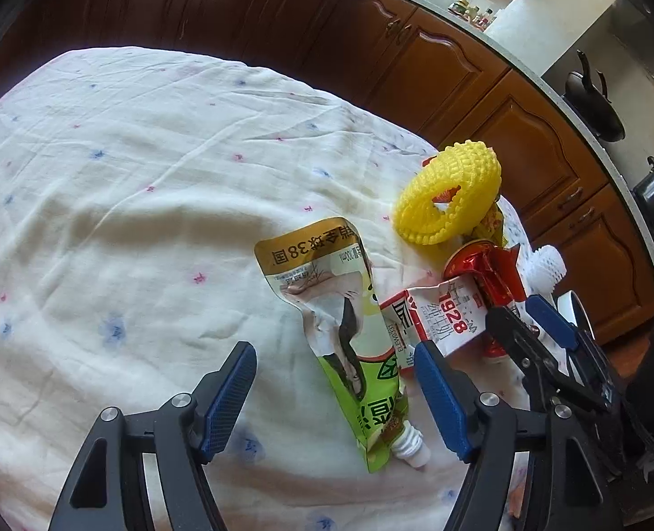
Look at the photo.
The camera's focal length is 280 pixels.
Query: how far away is the spot at (220, 455) from the camera in this shot
In centimetres, please. Return JSON.
Result: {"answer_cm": 10.4}
Query: What depth does the camera see the spot at (286, 159) at? In centimetres, please. Return JSON.
Result: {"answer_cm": 22.6}
Query: The spot at (324, 58) further away than the spot at (461, 89)? Return JSON.
Result: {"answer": true}
Query: Checking: how far is the spot at (193, 376) from my camera right now? In centimetres, please. Return JSON.
Result: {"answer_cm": 11.9}
Query: Guess how far the spot at (308, 440) is from the lens. In centimetres, please. Return JSON.
Result: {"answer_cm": 12.6}
Query: What's the range from the camera to the spot at (226, 158)? In centimetres, please. Return JSON.
Result: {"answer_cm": 19.9}
